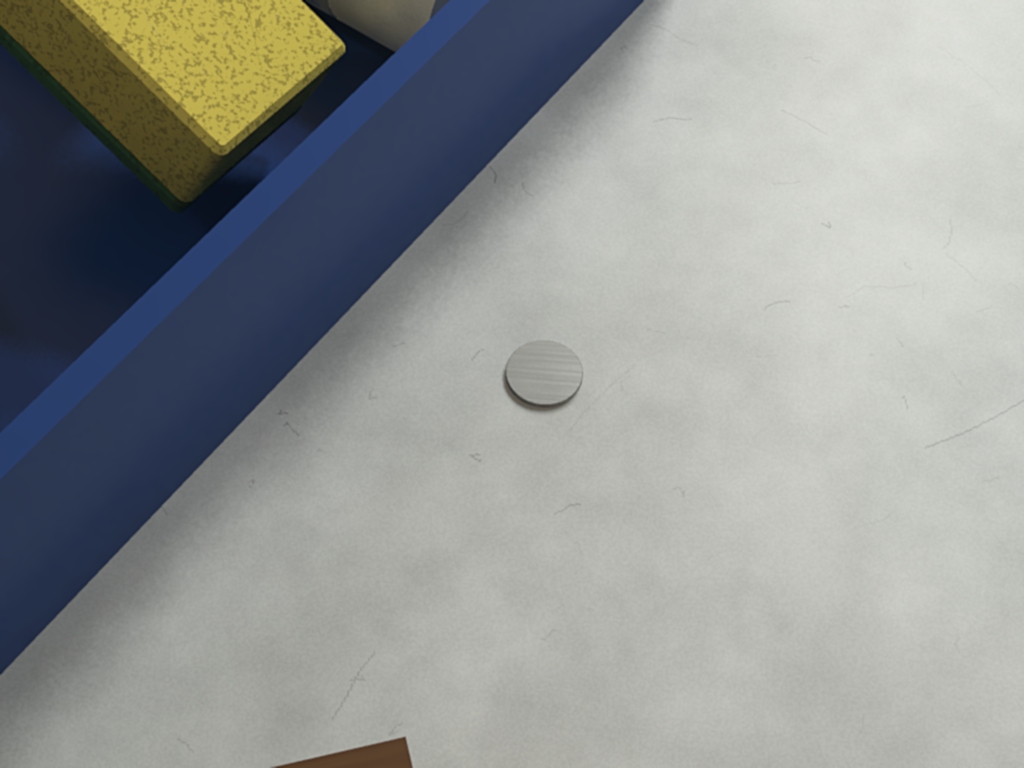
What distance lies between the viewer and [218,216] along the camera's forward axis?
55.8cm

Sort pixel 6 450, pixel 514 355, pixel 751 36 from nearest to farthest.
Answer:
1. pixel 6 450
2. pixel 514 355
3. pixel 751 36

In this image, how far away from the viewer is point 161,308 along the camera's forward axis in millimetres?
452

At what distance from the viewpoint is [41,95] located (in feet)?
1.913

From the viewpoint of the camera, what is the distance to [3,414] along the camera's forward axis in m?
0.518

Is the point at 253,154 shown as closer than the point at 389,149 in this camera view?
No

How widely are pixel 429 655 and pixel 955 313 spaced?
0.648 ft

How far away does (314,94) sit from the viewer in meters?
0.587

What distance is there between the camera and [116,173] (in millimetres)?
567

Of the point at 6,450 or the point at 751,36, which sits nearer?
the point at 6,450

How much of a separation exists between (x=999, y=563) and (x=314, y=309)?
21.0 cm

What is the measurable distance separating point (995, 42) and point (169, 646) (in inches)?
13.62

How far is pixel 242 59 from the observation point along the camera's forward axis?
510mm

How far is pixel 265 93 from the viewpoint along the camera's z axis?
1.671 ft

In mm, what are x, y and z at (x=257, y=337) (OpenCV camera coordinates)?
(-72, -13, 501)

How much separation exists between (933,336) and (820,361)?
1.46 inches

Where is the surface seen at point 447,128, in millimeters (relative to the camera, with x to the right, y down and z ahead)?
(-19, -77, 535)
